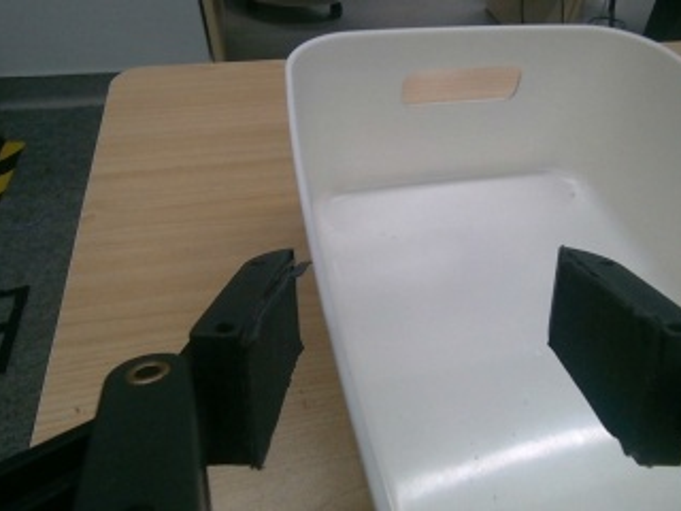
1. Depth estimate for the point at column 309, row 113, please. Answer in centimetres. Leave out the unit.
23.9
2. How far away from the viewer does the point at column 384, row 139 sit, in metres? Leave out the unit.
0.264
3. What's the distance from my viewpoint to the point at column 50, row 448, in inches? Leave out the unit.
2.6
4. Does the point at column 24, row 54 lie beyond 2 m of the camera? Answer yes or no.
No
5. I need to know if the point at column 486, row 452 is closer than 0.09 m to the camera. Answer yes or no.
No
